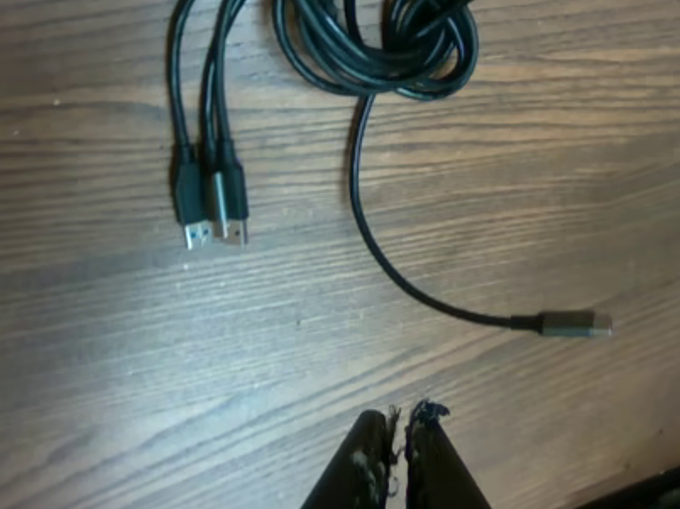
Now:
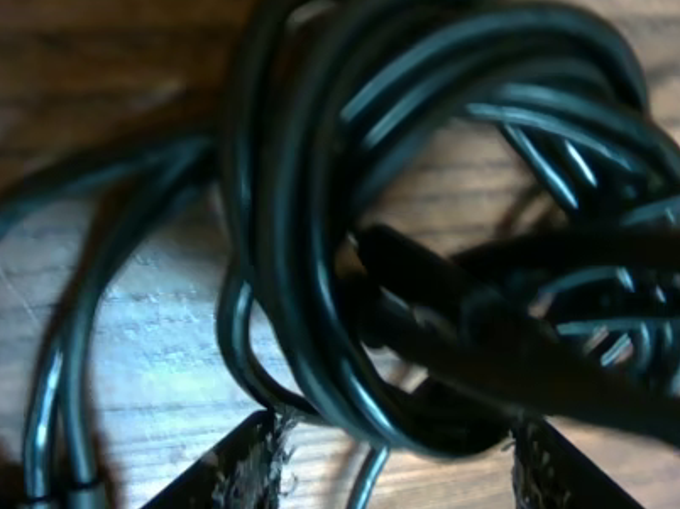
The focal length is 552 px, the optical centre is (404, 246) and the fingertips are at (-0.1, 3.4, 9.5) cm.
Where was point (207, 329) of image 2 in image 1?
[266, 62]
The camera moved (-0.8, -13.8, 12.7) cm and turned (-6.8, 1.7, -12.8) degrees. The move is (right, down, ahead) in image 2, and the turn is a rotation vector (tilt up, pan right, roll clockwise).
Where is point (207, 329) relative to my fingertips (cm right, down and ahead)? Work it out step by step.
Same point in image 1: (266, 62)
Lens distortion: small
Without the rotation = (266, 62) rotated by (6.8, -1.7, 12.8) degrees = (295, -45)
Parallax in y = -45 - 329 = -374 px
Pixels from centre = -45 - 246 = -291 px
Depth = (focal length × move down - pixels from centre × move ahead) / parallax = (552 × (-13.8) - (-291) × 12.7) / (-374) = (-7617.6 - (-3695.7)) / (-374) = -3921.9 / (-374) = 10.5 cm
Right of the camera = (x - centre x) × depth / focal length = (207 - 404) × 10.5 / 552 = -3.7 cm
Down from the camera = (y - centre y) × depth / focal length = (329 - 246) × 10.5 / 552 = 1.6 cm
From the fingertips = (right, down, depth) - fingertips = (-3.7, 1.6, 10.5) - (-0.1, 3.4, 9.5) = (-3.6, -1.8, 1.0) cm
Between the fingers? no
